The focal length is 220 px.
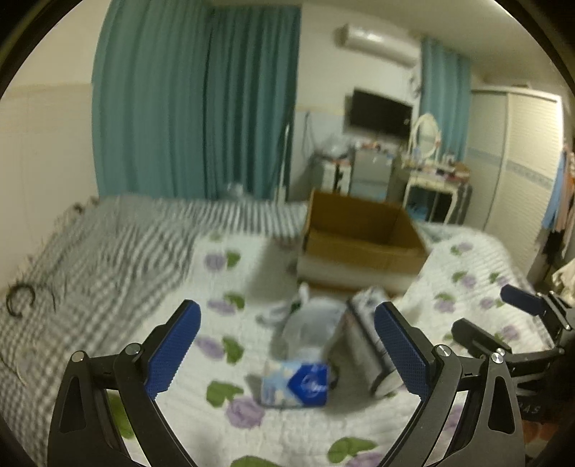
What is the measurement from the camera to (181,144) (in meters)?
1.489

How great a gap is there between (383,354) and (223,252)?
335 mm

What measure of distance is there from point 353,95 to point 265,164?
116.6 centimetres

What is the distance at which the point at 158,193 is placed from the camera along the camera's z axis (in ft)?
4.076

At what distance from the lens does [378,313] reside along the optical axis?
0.105 m

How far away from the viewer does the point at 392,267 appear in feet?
1.067

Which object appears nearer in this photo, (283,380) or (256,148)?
(283,380)

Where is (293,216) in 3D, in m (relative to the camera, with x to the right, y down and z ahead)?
(0.022, -0.068, 0.598)

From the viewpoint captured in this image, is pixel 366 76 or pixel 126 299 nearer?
pixel 126 299

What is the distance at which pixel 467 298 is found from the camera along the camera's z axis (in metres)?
0.337

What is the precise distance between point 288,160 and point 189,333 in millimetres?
2228

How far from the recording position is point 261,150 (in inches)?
83.45

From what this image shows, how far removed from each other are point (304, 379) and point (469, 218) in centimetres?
291.3

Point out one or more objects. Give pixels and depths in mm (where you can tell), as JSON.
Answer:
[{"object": "small blue tissue pack", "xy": [296, 384], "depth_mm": 200}, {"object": "patterned tissue pack", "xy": [370, 345], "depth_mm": 202}, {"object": "cardboard box", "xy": [363, 236], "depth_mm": 505}, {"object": "checked blanket", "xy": [90, 259]}, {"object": "flowered quilt", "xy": [223, 359], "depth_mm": 236}]

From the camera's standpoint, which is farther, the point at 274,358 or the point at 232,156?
the point at 232,156

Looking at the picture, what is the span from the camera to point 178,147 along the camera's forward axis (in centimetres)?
144.3

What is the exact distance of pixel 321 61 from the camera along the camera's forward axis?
64.89 inches

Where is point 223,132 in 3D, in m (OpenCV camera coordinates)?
(-0.626, -1.102, 1.988)
